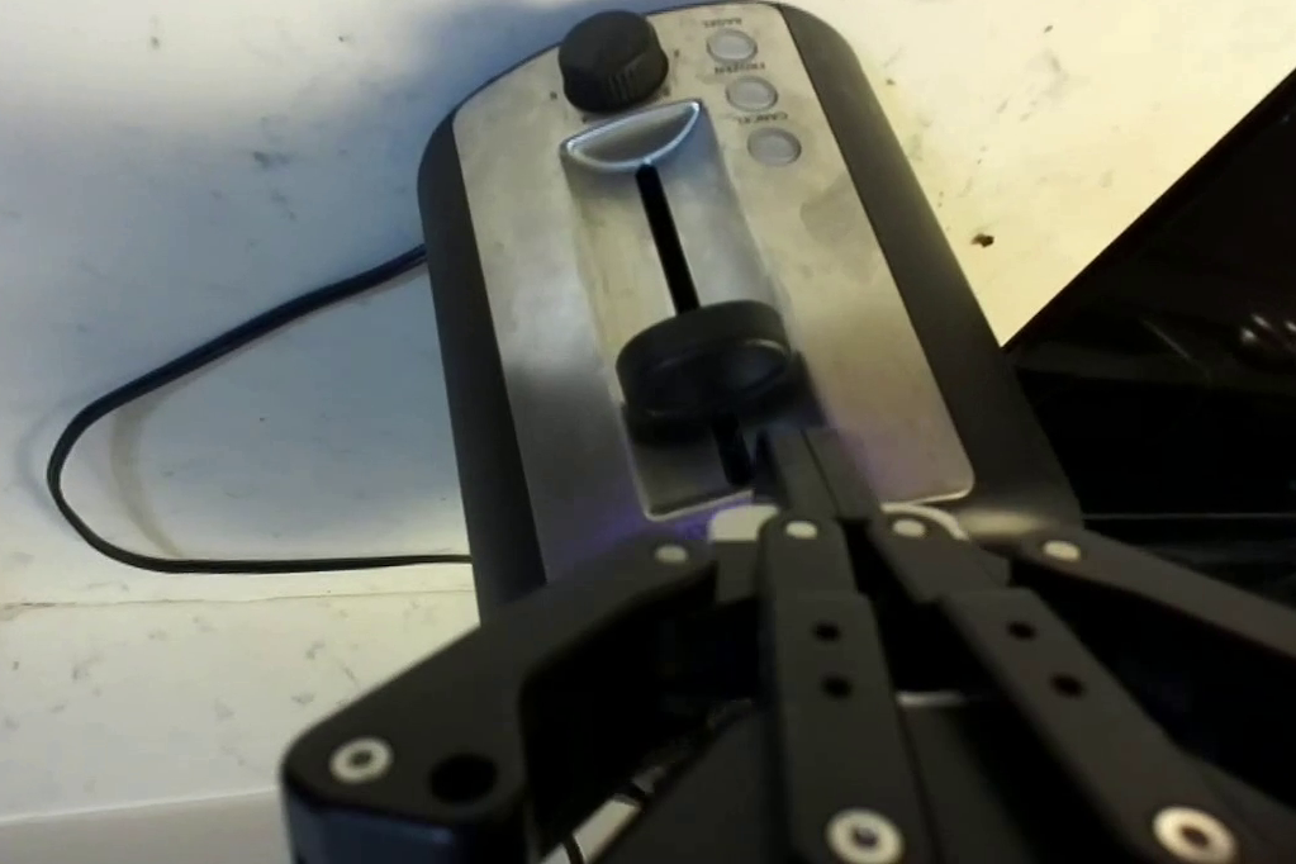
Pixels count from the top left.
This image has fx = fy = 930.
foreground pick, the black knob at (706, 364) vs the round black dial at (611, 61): The black knob
